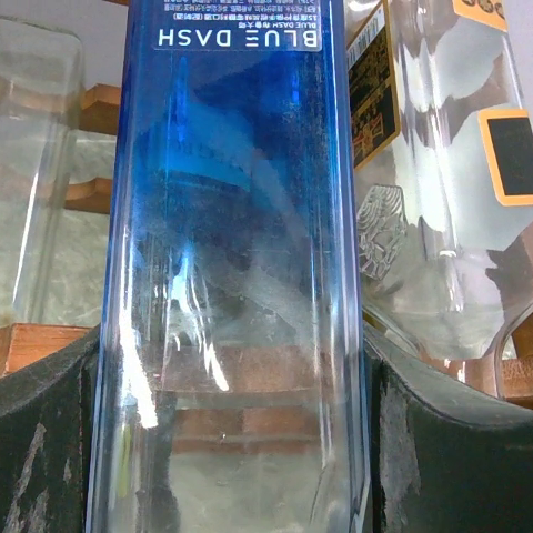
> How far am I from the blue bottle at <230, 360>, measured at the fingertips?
about 0.044 m
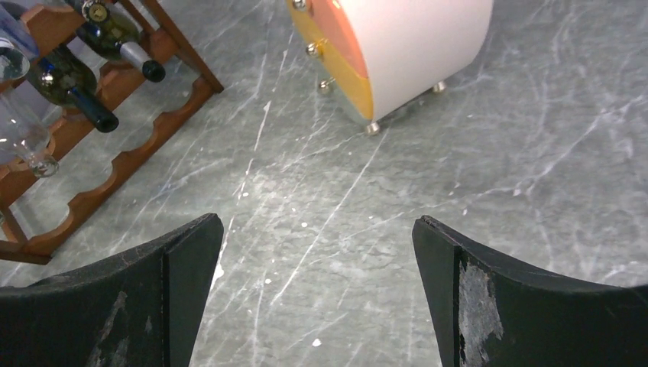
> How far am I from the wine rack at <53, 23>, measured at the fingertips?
about 0.443 m
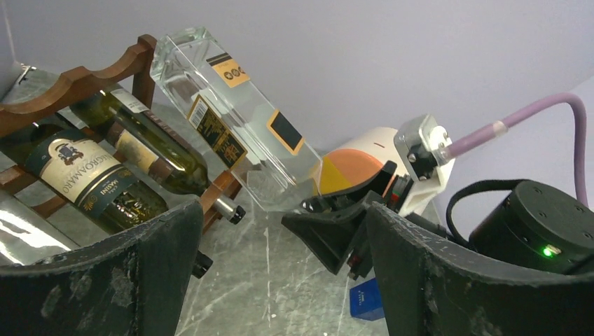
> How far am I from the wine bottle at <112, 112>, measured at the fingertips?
about 0.382 m
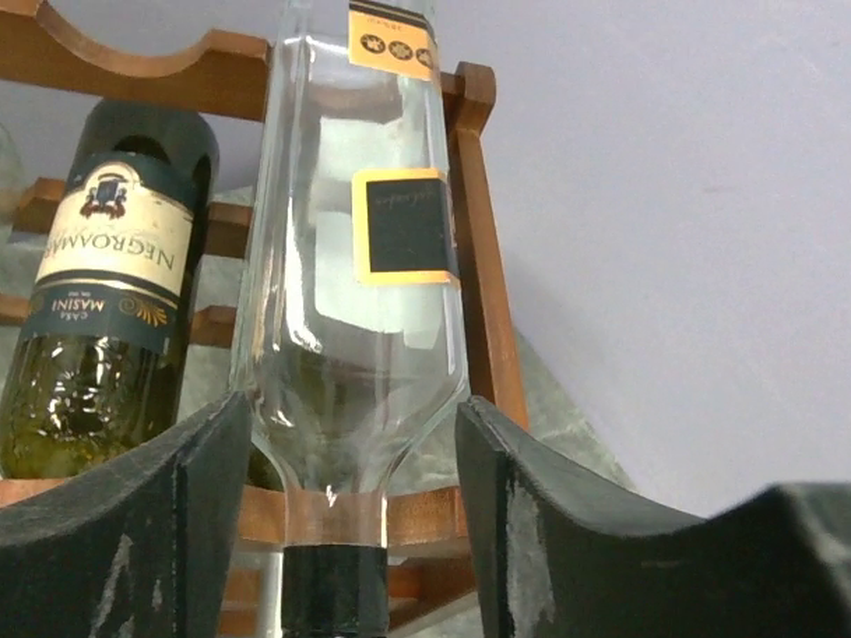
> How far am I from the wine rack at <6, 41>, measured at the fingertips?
about 0.238 m
